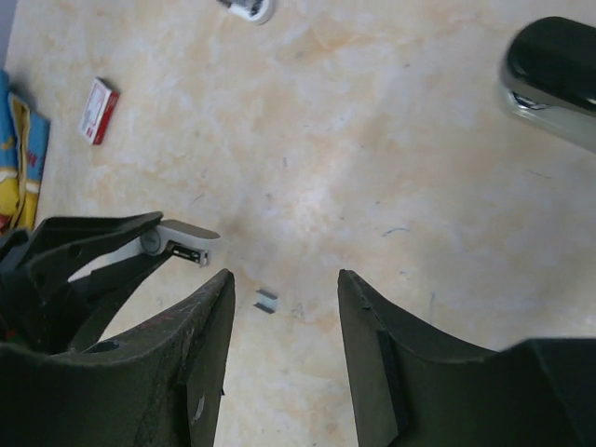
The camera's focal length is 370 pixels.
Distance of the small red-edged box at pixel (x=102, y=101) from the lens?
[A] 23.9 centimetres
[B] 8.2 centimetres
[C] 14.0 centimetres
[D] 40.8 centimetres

[D]

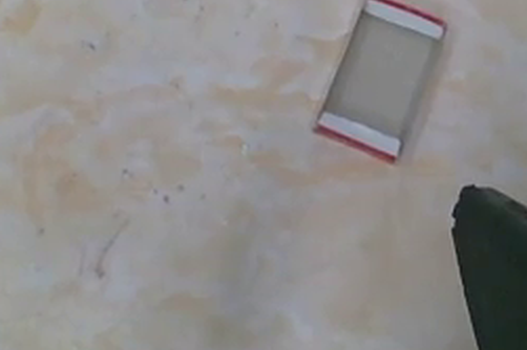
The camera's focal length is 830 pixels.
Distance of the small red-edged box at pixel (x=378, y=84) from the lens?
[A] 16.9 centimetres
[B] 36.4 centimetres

[B]

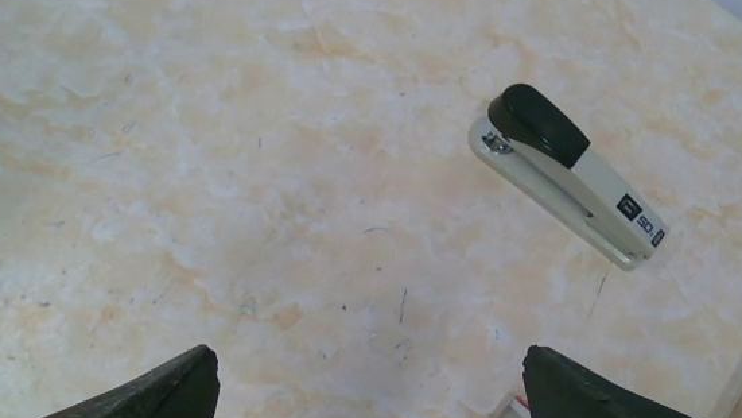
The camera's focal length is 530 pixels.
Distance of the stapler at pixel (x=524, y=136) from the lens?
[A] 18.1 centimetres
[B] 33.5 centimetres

[B]

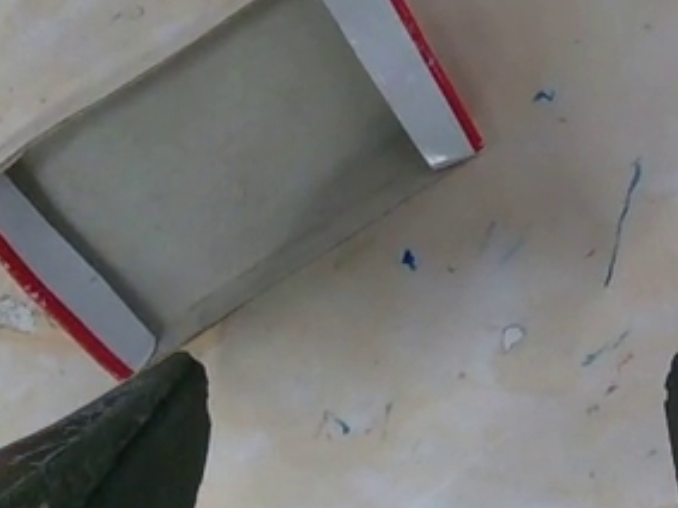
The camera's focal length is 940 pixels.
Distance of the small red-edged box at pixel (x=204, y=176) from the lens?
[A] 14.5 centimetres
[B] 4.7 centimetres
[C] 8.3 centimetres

[A]

